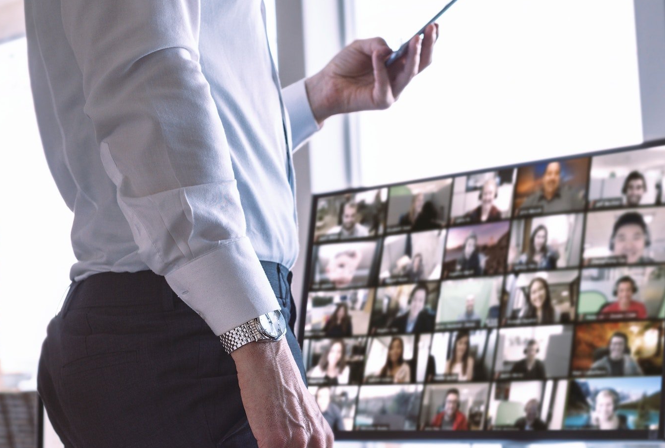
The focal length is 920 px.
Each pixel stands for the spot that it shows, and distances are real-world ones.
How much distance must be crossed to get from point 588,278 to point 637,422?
220 millimetres

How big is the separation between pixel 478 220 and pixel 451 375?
9.8 inches

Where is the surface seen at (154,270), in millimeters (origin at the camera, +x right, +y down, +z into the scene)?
(-149, 39, 784)

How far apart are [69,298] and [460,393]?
0.67 m

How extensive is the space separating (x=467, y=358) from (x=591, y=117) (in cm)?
83

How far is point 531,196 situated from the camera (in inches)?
55.3

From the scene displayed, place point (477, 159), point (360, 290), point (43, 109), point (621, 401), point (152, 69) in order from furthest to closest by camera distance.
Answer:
point (477, 159), point (360, 290), point (621, 401), point (43, 109), point (152, 69)

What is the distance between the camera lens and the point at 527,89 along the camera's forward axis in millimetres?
2100

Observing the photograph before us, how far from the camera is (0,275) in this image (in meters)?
3.18

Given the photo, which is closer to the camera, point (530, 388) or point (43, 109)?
point (43, 109)

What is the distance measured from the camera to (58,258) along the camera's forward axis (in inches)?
119

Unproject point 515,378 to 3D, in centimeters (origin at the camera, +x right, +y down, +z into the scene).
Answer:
(27, 22, 132)

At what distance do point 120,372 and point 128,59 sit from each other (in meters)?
0.26

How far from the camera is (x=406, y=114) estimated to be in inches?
91.1

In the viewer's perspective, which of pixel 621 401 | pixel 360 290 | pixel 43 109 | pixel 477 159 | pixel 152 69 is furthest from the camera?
pixel 477 159

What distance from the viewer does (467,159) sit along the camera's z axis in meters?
2.19

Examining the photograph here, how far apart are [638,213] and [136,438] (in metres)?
0.80

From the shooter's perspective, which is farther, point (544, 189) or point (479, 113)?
point (479, 113)

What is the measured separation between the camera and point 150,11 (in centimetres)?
77

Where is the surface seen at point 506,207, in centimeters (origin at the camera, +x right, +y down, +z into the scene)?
(27, -3, 143)

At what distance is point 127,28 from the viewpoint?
77cm

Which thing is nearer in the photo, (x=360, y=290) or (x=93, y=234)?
(x=93, y=234)

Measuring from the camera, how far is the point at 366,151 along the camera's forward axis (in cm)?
239
